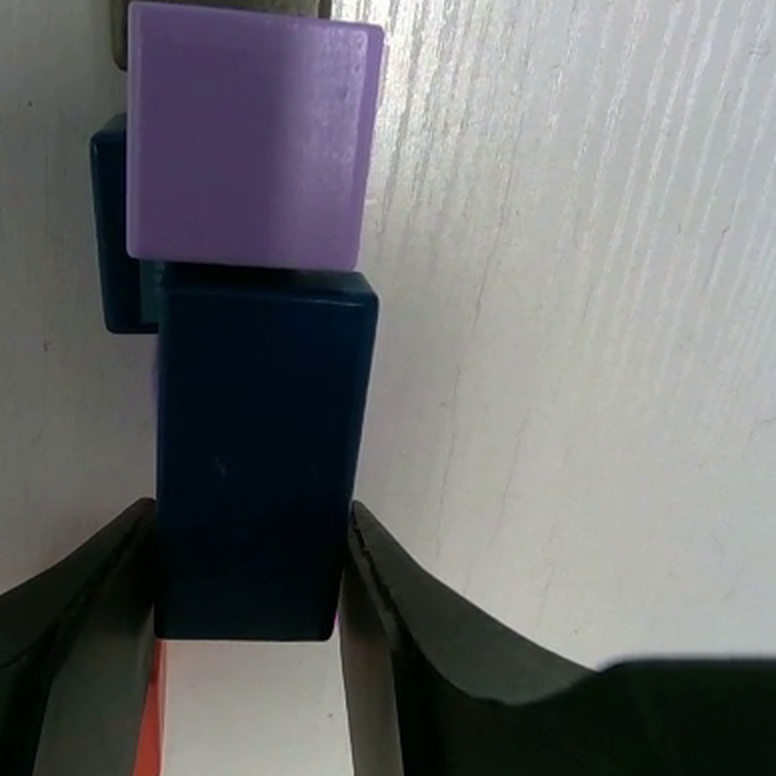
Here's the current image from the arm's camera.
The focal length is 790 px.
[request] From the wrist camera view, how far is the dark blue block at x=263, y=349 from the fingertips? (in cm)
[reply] 5.0 cm
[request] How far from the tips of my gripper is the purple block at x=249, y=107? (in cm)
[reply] 7.9 cm
